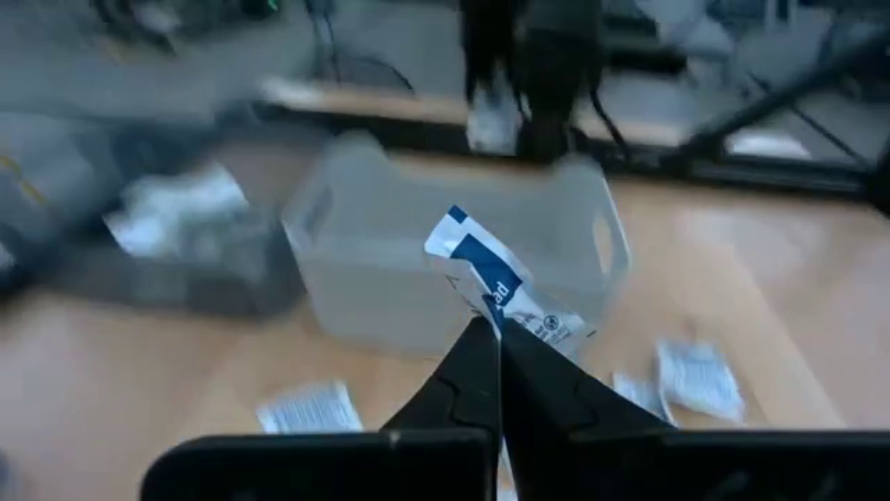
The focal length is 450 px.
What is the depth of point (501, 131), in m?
0.516
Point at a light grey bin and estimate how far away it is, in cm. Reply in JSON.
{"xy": [366, 209], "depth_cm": 36.5}
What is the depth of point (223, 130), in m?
0.507
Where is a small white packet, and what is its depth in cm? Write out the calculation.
Position in the image: (313, 409)
Edge pixels: (257, 409), (353, 406)
Size in the image = √((353 − 257)² + (409 − 406)²) = 96 px
Real size ≈ 5.4 cm
Depth = focal length × real size ÷ size in the image = 450 × 5.4 ÷ 96 = 25.3 cm
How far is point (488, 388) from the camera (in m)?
0.071
